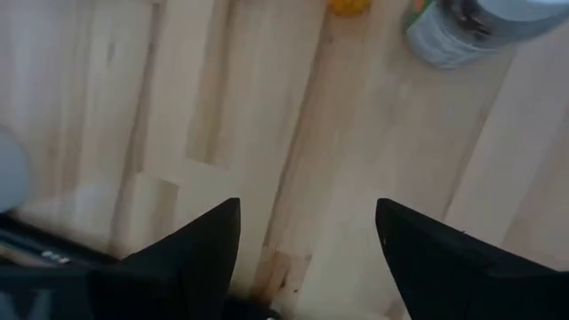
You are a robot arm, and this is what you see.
1. I'm aiming for the green-labelled bottle at (x=453, y=31): left or right from here?
[A] right [B] left
A
2. Advance the TCP 10 centimetres along its approach direction: would it remain short of the green-labelled bottle at (x=453, y=31)?
[A] Yes [B] No
B
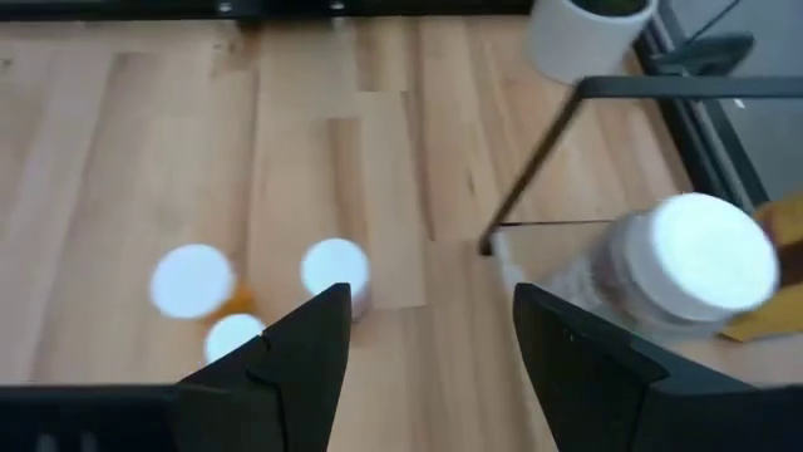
3. I'm aiming for the loose caps at (x=335, y=271): left or right from here?
[A] right [B] left
B
4. Advance the TCP 20 centimetres along its approach direction: would it remain short of the loose caps at (x=335, y=271)?
[A] Yes [B] No
B
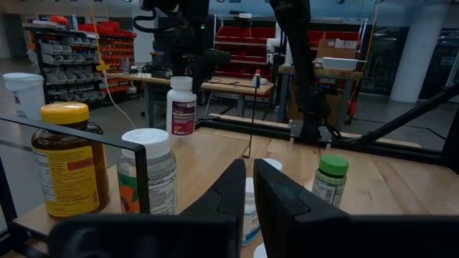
5. I'm aiming for the pinkish label at (x=181, y=106): left or right from here?
[A] left [B] right
A
6. Advance the TCP 30 centimetres along its approach direction: would it remain short of the pinkish label at (x=181, y=106)?
[A] No [B] Yes
B
